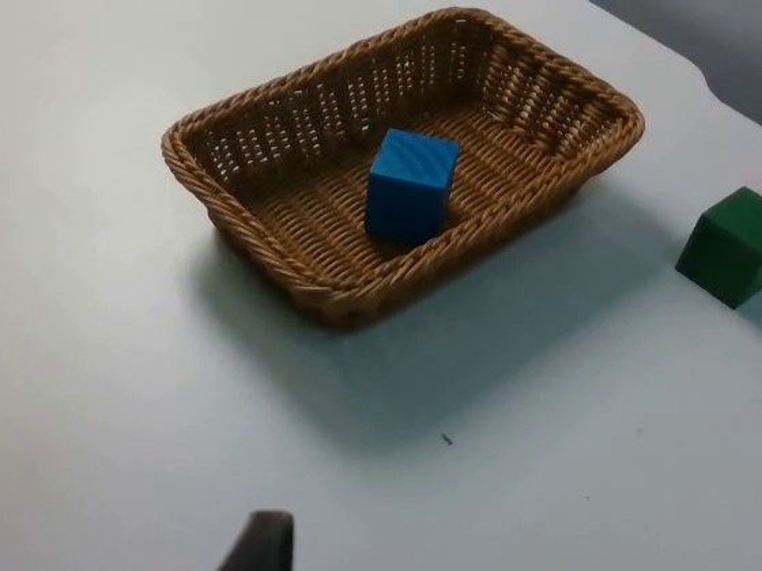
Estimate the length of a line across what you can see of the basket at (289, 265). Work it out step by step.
True size ≈ 18.5 cm
Edges: (347, 48), (478, 257)
Size in the image = √((478 − 347)² + (257 − 48)²) = 247 px
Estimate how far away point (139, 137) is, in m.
0.64
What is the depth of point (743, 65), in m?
0.76
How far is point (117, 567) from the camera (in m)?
0.42
